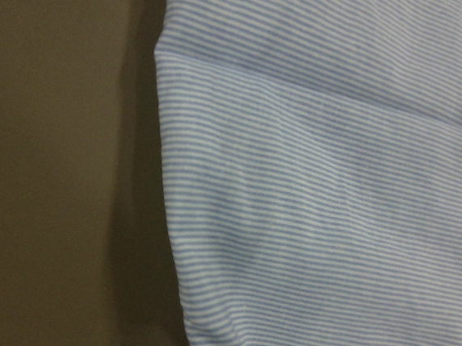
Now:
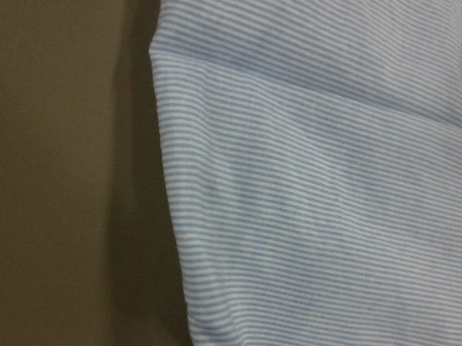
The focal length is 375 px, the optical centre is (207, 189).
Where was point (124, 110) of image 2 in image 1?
[129, 111]
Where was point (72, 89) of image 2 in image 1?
[76, 91]
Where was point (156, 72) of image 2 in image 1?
[160, 74]
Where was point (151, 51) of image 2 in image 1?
[157, 52]
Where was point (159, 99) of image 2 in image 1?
[161, 102]
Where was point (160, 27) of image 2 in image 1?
[166, 27]
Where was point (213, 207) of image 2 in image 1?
[219, 211]
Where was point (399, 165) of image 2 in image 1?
[408, 168]
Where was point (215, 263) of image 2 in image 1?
[222, 268]
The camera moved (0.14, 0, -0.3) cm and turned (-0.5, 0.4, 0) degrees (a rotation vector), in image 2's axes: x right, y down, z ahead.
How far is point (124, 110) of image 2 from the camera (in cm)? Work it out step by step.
In image 1: (129, 111)
Lens distortion: small
With the camera's turn undone = (129, 111) rotated by (0.5, -0.4, 0) degrees = (126, 107)
Parallax in y = 107 - 110 = -3 px, too small to triangulate
Depth: about 14.7 cm
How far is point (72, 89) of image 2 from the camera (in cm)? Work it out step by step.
In image 1: (76, 91)
Lens distortion: small
With the camera's turn undone = (76, 91) rotated by (0.5, -0.4, 0) degrees = (73, 87)
Parallax in y = 87 - 89 = -2 px, too small to triangulate
Depth: about 14.1 cm
